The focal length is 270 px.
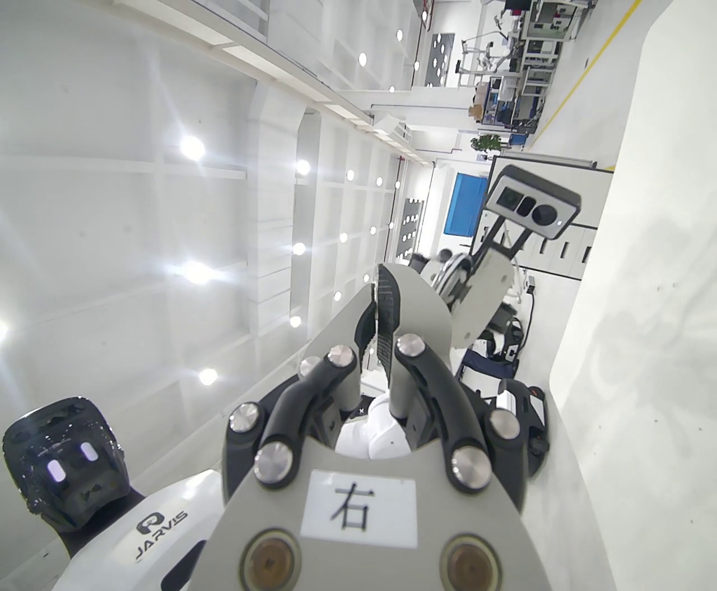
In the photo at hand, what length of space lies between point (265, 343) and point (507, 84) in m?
5.86

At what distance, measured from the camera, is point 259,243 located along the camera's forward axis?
3689 millimetres

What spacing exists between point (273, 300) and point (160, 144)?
2400mm

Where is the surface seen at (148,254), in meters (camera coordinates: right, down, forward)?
(-2.232, -0.259, 2.717)

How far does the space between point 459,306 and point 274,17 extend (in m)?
4.37

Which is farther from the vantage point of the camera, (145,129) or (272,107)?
(272,107)

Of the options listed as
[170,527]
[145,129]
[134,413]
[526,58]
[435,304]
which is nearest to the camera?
[435,304]

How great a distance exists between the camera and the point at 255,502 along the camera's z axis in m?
0.05

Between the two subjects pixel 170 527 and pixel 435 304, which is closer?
pixel 435 304

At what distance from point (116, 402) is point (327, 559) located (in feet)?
12.92

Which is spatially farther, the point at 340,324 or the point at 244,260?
the point at 244,260

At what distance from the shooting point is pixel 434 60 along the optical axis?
18.289 feet

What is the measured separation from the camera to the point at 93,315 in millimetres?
2380

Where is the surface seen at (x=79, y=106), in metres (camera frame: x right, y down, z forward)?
(-2.371, -1.458, 1.995)

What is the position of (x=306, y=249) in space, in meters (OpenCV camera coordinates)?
(-0.877, -0.508, 4.522)

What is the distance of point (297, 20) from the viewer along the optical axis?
3.25 m

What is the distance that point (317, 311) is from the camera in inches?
203.03

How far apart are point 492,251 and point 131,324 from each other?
357.2 cm

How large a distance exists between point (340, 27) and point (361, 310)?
539.6 cm

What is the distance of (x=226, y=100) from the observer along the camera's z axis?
9.766ft

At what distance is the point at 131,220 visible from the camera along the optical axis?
2527 mm

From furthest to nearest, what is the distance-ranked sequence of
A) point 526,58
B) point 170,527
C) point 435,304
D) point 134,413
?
point 526,58 > point 134,413 > point 170,527 > point 435,304

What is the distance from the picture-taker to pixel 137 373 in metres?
2.81
